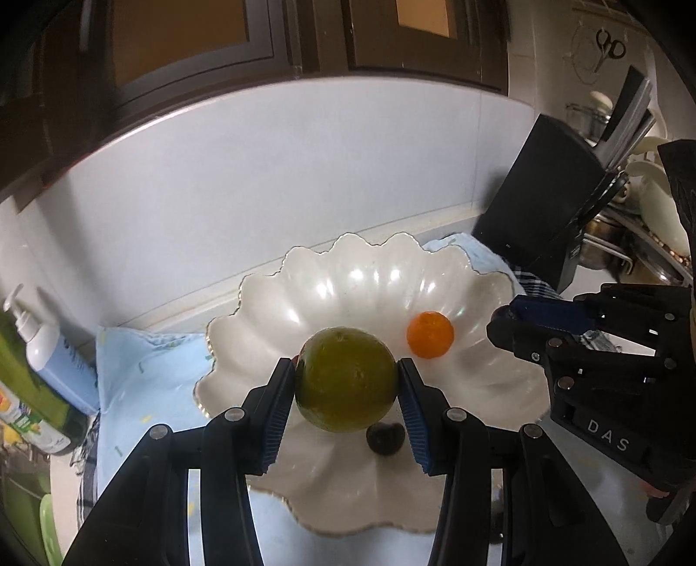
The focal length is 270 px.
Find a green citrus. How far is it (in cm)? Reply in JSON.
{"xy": [346, 385], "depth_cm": 9.3}
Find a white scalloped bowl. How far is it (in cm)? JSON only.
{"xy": [278, 283], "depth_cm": 26.4}
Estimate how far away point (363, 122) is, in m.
0.235
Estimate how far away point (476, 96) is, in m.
0.260
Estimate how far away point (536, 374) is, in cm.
16.0
